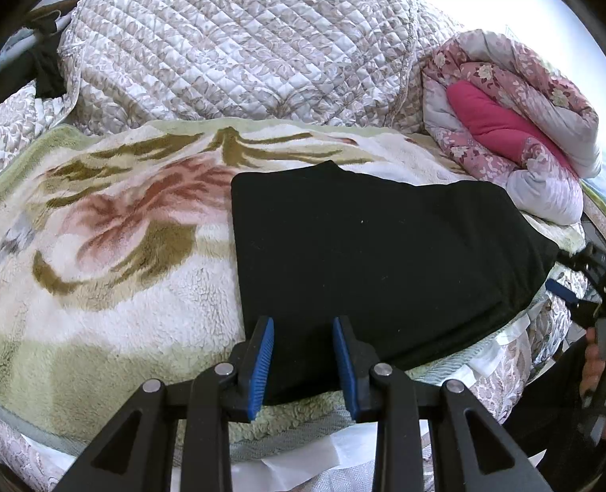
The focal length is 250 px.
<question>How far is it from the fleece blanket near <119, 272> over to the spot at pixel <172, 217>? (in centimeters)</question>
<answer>6.5</answer>
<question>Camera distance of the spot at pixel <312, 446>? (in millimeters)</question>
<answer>89</answer>
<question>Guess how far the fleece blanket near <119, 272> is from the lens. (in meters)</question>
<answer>0.139</answer>
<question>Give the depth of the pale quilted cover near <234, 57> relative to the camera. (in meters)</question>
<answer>0.372</answer>
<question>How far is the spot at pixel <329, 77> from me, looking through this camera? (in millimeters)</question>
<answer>425</answer>
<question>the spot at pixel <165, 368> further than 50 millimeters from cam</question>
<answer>Yes</answer>
